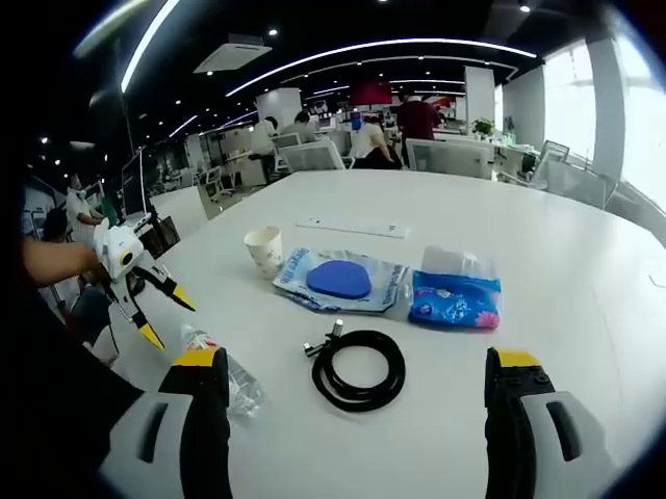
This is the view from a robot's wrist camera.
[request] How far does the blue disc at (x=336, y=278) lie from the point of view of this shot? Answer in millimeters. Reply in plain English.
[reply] The distance from the camera to the blue disc at (x=336, y=278) is 375 millimeters.
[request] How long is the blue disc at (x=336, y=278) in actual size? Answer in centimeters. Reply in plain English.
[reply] Measured along its longest side, the blue disc at (x=336, y=278) is about 11.2 centimeters.
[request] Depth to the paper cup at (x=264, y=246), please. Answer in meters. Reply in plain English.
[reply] From the lens, the paper cup at (x=264, y=246) is about 0.368 meters away.
